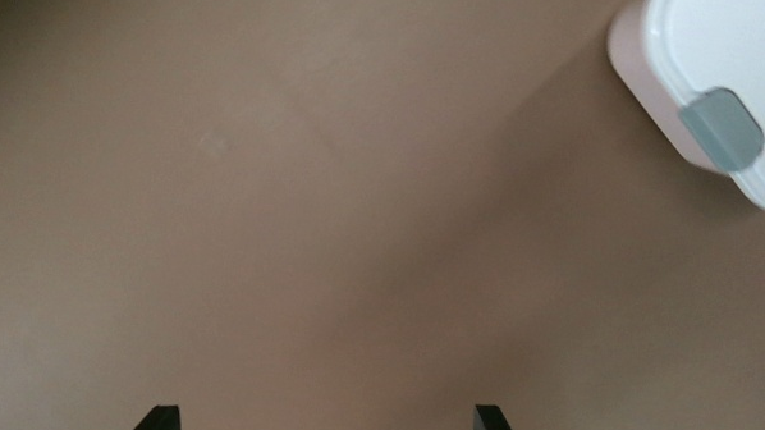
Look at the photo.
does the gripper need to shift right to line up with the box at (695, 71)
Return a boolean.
true
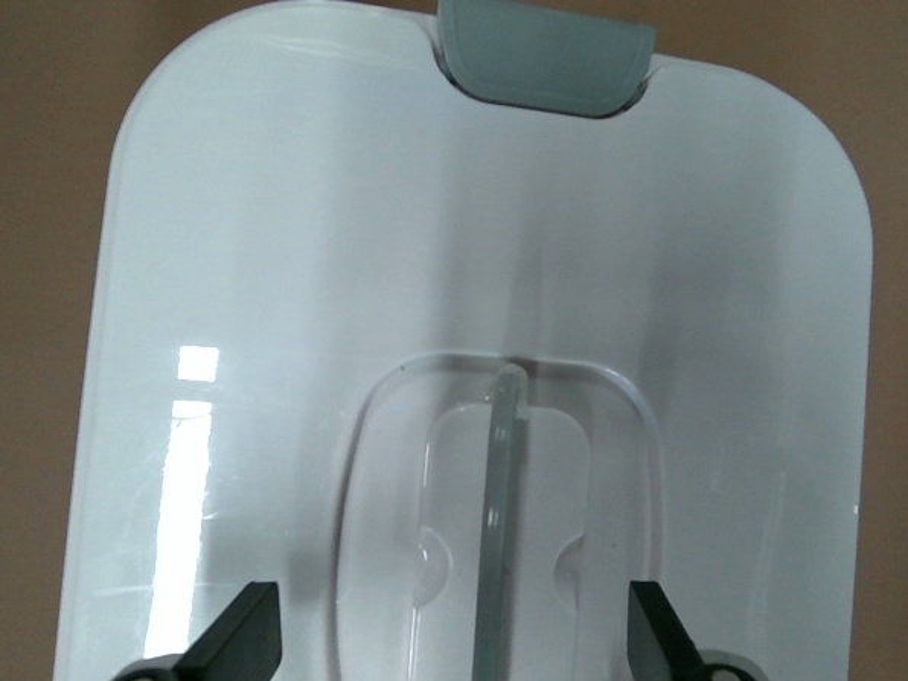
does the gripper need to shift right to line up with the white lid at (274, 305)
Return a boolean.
false
